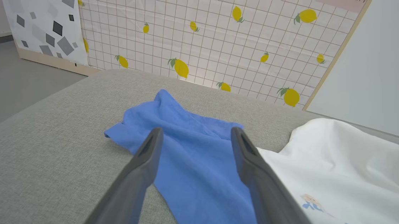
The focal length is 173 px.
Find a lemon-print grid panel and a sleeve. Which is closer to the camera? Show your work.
Lemon-print grid panel: pixel (212, 43), depth ≈ 80.9 cm
Sleeve: pixel (190, 141), depth ≈ 21.3 cm
Comparison: 21.3 < 80.9
Answer: sleeve
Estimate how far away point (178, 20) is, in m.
0.787
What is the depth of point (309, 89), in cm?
82.8
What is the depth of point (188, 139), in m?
0.213
